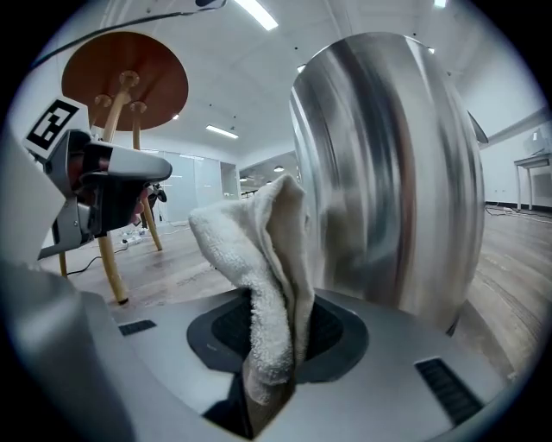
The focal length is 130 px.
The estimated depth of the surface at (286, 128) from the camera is 425.5cm.
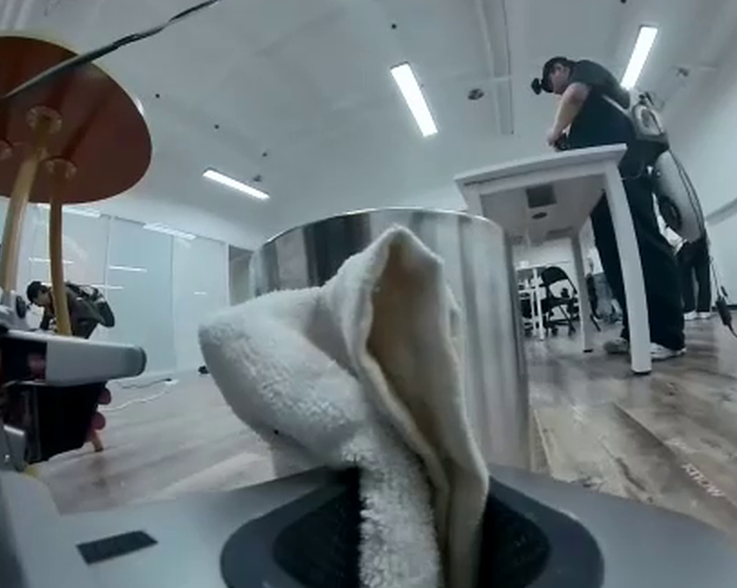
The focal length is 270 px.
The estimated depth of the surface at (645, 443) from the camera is 24.8cm.
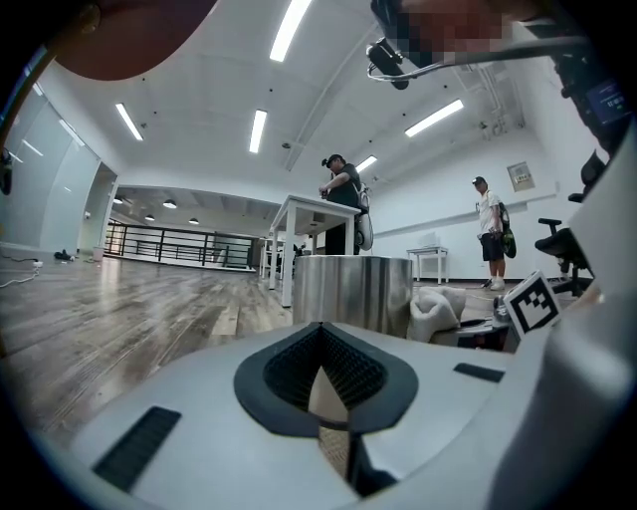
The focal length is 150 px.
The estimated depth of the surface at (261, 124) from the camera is 212.4cm.
